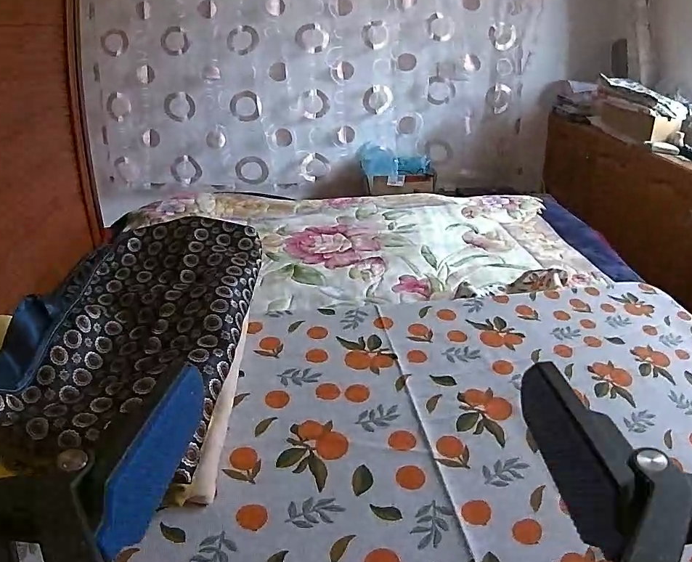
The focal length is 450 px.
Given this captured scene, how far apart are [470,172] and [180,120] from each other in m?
1.441

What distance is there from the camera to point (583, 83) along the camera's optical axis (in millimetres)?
1868

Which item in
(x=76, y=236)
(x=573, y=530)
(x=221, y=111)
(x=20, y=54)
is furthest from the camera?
(x=221, y=111)

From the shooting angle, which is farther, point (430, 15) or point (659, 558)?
point (430, 15)

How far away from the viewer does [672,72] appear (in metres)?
1.559

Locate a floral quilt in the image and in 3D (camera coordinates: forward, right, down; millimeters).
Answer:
(387, 243), at (1130, 105, -94)

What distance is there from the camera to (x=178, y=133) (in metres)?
1.876

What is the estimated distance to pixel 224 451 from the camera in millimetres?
293

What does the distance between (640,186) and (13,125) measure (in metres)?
2.085

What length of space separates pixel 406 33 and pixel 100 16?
143.5 cm

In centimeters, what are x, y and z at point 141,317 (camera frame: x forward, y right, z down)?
(35.0, -17.3, 3.3)

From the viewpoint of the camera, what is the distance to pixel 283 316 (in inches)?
17.57

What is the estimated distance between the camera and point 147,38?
5.385 feet

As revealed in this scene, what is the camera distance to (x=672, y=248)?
1.383 metres

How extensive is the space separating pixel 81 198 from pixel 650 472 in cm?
127.5

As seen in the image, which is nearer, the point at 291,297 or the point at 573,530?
the point at 573,530

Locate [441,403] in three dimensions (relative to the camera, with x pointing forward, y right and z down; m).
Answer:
(0.340, 0.074, 0.097)

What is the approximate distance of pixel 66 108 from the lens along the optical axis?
0.926 meters
